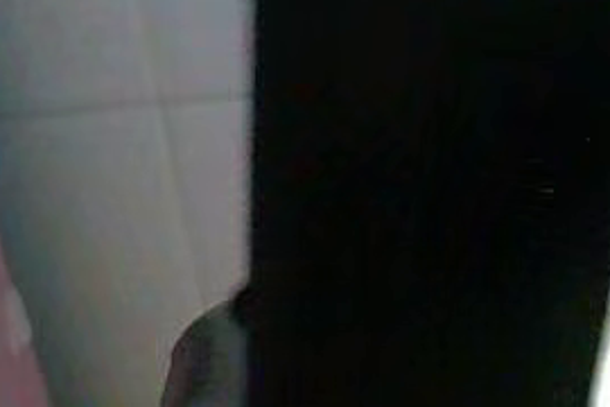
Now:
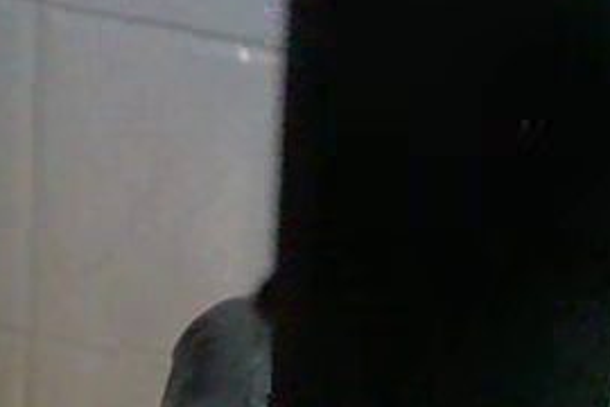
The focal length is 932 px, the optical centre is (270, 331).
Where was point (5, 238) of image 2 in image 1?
[182, 322]
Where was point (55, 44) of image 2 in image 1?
[185, 136]
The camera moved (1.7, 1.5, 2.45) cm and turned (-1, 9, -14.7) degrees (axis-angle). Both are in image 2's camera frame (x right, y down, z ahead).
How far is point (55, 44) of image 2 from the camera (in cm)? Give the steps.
Same point in image 1: (185, 136)
Lens distortion: small
Corrected for the turn = (185, 136) rotated by (1, -9, 14.7) degrees = (92, 80)
Parallax in x = 92 - 55 = 37 px
Pixels from centre = 92 - 270 = -178 px
Depth = (focal length × move right - pixels from centre × move ahead) / parallax = (932 × 1.7 - (-178) × 2.45) / 37 = (1584.4 - (-436.1)) / 37 = 2020.5 / 37 = 54.6 cm
